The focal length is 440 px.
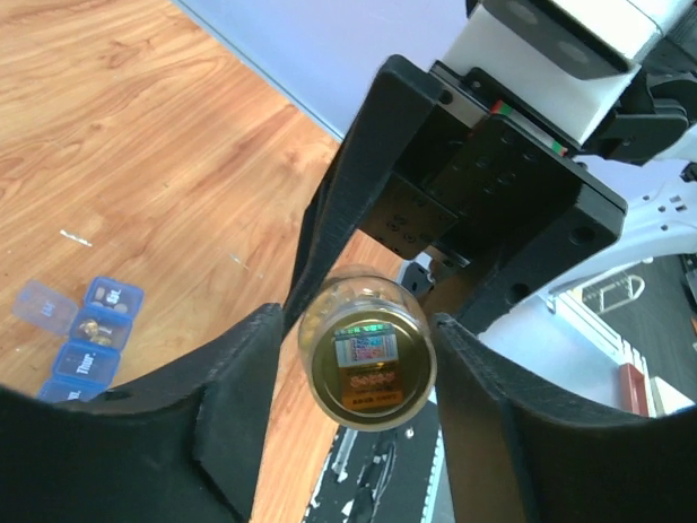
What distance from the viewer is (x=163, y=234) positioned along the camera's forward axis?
1.406 feet

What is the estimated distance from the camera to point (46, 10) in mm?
485

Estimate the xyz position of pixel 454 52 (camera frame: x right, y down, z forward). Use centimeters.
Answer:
(3.7, -7.3, 15.2)

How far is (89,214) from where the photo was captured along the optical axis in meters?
0.40

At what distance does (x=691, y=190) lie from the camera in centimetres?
38.6

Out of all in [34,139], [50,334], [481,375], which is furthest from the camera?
[34,139]

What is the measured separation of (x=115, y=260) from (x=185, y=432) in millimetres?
369

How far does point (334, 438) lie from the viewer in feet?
1.38

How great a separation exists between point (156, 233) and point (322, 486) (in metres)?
0.28

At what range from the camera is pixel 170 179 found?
0.47m

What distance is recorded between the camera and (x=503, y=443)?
0.235 feet

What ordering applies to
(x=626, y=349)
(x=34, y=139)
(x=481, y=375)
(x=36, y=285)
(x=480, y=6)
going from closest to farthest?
(x=481, y=375) → (x=480, y=6) → (x=36, y=285) → (x=34, y=139) → (x=626, y=349)

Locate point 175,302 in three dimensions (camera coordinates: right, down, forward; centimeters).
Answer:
(-15.7, 3.7, 40.2)

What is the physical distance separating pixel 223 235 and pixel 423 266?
29.1cm

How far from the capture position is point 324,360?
0.446 ft

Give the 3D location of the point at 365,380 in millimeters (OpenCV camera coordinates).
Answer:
(5, 36, 135)

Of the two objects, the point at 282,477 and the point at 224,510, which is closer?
the point at 224,510

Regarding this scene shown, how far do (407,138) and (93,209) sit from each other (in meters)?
0.36

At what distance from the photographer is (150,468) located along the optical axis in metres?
0.06

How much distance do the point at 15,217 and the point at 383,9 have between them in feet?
1.71

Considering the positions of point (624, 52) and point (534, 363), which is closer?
point (624, 52)

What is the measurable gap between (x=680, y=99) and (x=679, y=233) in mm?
214

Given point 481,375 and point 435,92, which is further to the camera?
point 435,92
